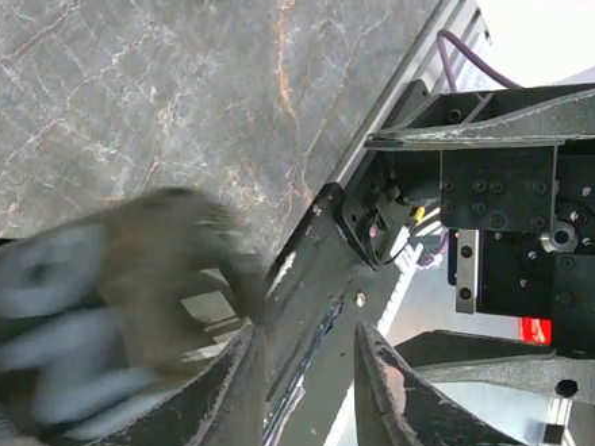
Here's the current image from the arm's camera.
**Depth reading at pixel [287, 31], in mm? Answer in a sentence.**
Seen from the camera, pixel [287, 31] lies at a depth of 437mm.

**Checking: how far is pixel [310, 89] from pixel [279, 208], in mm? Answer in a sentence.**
As the crow flies, pixel [310, 89] to pixel [279, 208] is 101mm.

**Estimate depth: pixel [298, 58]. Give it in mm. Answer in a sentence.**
The distance between the lens and pixel [298, 58] is 445mm.

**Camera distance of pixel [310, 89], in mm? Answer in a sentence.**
The distance between the camera and pixel [310, 89] comes out to 451mm.

